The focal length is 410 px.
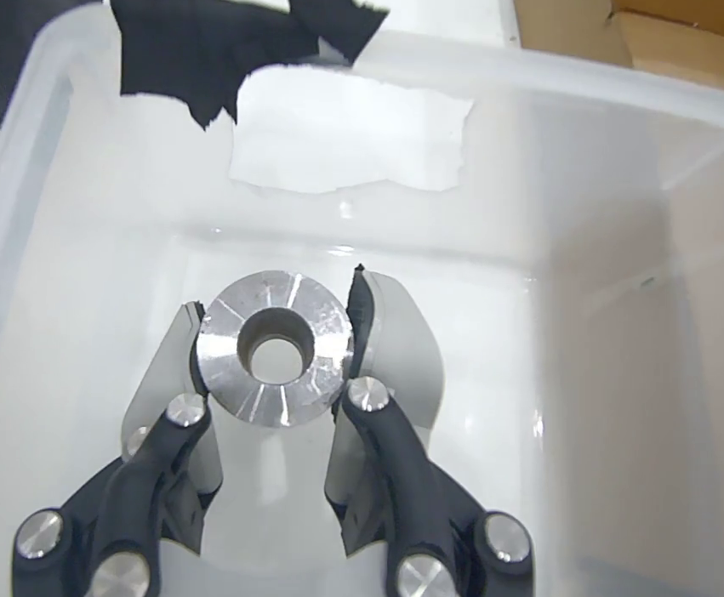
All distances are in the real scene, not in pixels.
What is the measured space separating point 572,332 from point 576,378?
19 mm

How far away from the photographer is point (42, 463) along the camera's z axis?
12.6cm

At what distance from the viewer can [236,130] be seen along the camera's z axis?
0.125 meters

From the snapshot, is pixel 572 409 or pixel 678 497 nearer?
pixel 678 497

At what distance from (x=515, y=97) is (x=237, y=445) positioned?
15.1 centimetres

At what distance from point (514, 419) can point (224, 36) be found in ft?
0.579

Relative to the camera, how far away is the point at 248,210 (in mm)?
169

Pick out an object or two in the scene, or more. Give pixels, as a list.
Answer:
- silver metal ring [317,317]

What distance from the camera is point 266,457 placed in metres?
0.158

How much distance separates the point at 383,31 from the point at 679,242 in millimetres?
110

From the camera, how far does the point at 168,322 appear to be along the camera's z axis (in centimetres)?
16.7

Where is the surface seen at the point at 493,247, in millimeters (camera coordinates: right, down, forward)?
(58, -23, 193)

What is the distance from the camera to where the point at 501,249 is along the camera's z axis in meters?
0.194

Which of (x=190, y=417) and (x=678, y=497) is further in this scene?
(x=678, y=497)

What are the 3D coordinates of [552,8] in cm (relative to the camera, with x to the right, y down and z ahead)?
(9.7, -14.9, 21.8)

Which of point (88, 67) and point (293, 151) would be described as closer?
point (88, 67)

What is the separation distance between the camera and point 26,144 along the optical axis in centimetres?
7.9

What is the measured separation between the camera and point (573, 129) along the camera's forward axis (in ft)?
0.407
